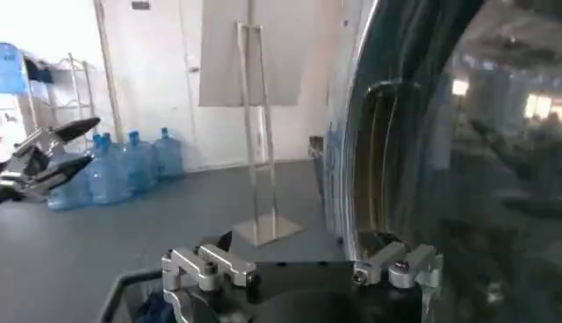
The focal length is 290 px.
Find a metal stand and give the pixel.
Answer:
(255,132)

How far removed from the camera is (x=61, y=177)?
333 mm
